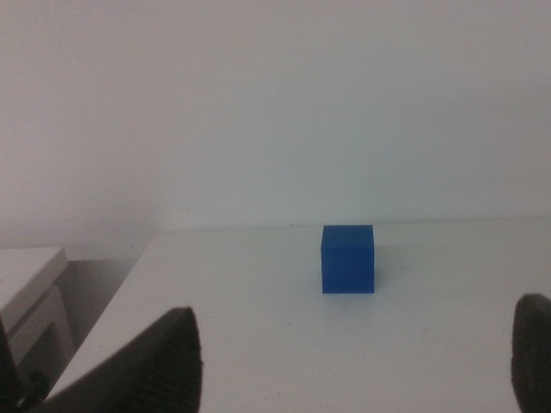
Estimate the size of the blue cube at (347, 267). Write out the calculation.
Physical size ≈ 7.0 cm
Opposite edges: (347, 225), (347, 293)
Size in pixels = 293 - 225 = 68 px
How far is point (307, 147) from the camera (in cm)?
60.9
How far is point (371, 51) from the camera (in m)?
0.569
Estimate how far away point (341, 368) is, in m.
0.408
